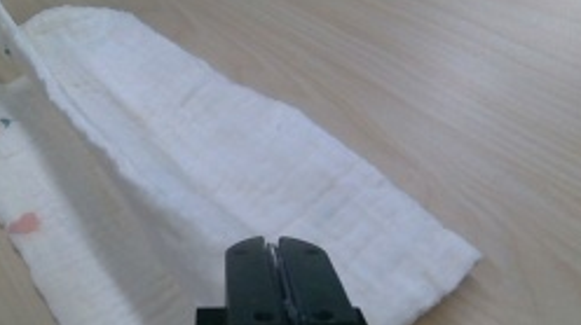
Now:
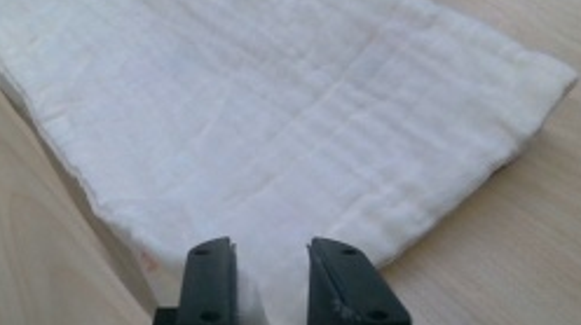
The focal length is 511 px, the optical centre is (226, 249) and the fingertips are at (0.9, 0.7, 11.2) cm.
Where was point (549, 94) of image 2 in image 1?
[464, 263]
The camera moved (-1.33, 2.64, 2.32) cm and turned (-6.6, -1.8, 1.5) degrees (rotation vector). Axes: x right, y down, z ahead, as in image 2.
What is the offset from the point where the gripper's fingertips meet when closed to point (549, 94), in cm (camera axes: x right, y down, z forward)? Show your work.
Same point in image 1: (464, 263)
Lens distortion: small
Without the rotation = (464, 263) rotated by (6.6, 1.8, -1.5) degrees = (484, 197)
Disparity in y = 197 - 94 = 103 px
Pixels from centre = 197 - 249 = -52 px
Depth = (focal length * move down - pixels from centre * move ahead) / disparity = (511 * 2.64 - (-52) * 2.32) / 103 = (1349.04 - (-120.64)) / 103 = 1469.68 / 103 = 14.3 cm
Right of the camera = (x - centre x) * depth / focal length = (549 - 226) * 14.3 / 511 = 9.0 cm
Down from the camera = (y - centre y) * depth / focal length = (94 - 249) * 14.3 / 511 = -4.3 cm
Offset = (right, down, depth) - fingertips = (9.0, -4.3, 14.3) - (0.9, 0.7, 11.2) = (8.1, -5.0, 3.1) cm
Would the fingertips close on that exact spot? no
